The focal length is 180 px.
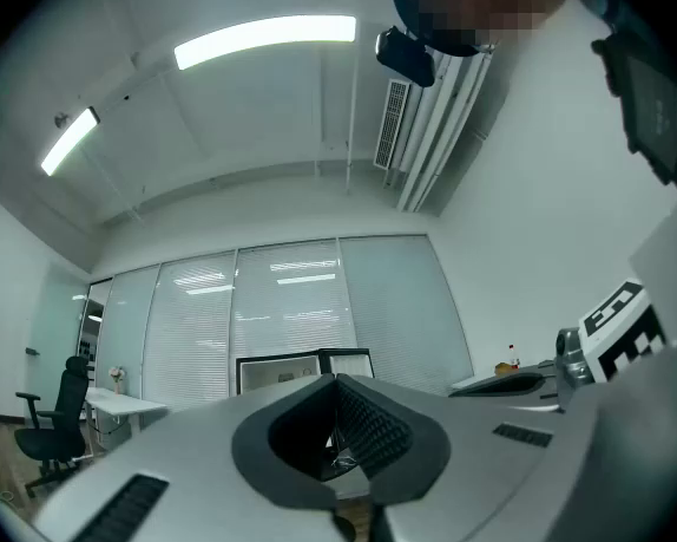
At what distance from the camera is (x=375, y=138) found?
76.93 inches

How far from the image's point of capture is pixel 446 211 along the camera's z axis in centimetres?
202.4

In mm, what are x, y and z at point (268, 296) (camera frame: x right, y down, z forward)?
(-653, 238, 1571)

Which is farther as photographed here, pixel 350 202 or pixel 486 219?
pixel 350 202

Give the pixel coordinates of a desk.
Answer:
(118,403)

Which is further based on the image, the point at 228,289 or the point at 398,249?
the point at 398,249

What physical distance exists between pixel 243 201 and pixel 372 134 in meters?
1.862

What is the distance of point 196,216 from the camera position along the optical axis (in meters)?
2.018

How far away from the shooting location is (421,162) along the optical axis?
5.202 ft

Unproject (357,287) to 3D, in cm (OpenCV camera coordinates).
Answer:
(18.4, 15.5, 166.3)

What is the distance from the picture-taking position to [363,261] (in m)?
1.804

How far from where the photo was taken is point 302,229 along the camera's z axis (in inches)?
76.78

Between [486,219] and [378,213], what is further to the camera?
[378,213]

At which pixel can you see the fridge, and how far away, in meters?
(277, 371), 0.901 meters

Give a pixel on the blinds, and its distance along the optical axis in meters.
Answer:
(290, 293), 1.604 meters

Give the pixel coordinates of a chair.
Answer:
(58, 419)

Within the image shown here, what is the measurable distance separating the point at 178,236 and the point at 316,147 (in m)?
2.119

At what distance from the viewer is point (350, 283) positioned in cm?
167.4

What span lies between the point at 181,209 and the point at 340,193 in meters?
2.392

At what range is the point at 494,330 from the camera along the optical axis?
1374 millimetres

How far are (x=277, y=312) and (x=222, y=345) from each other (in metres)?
0.595
